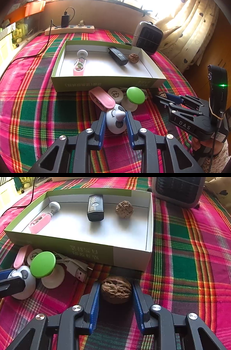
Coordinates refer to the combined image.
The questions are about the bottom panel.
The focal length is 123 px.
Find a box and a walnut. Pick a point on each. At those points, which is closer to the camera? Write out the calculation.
Box: at (129, 257), depth ~ 12.4 cm
Walnut: at (116, 292), depth ~ 10.2 cm
Comparison: 10.2 < 12.4
Closer to the camera: walnut
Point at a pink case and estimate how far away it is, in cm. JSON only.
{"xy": [39, 222], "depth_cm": 18.5}
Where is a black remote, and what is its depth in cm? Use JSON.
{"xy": [95, 207], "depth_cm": 18.8}
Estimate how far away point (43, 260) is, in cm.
11.6
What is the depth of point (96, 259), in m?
0.142
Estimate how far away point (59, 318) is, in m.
0.070
